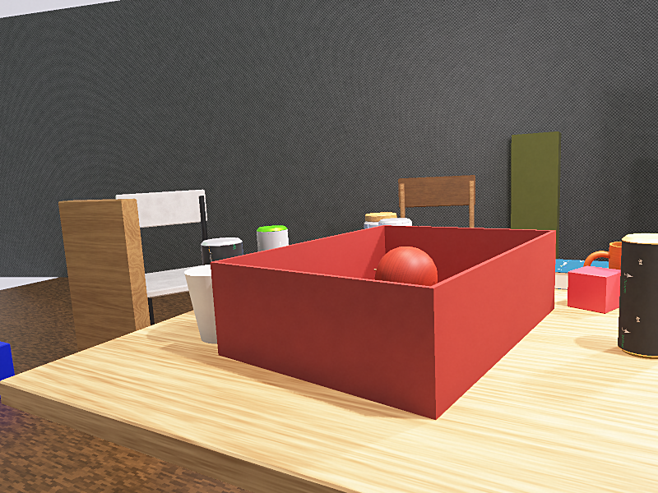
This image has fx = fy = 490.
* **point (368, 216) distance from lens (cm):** 108
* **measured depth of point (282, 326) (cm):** 53
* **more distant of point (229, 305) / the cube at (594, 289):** cube at (594, 289)
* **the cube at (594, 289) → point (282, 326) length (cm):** 47
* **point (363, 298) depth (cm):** 46
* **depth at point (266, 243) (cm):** 81
